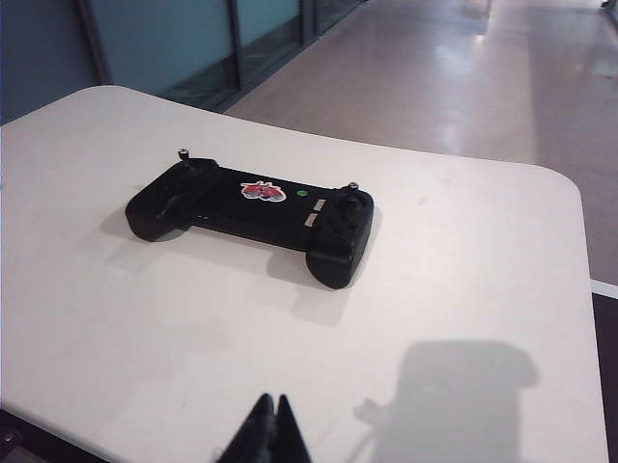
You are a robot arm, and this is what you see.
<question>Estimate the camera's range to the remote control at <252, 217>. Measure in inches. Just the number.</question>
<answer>15.9</answer>
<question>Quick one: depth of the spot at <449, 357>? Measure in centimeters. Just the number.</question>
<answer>32.2</answer>
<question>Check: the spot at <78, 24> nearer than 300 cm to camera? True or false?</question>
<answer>true</answer>
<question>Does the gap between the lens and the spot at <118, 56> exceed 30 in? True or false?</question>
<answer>true</answer>
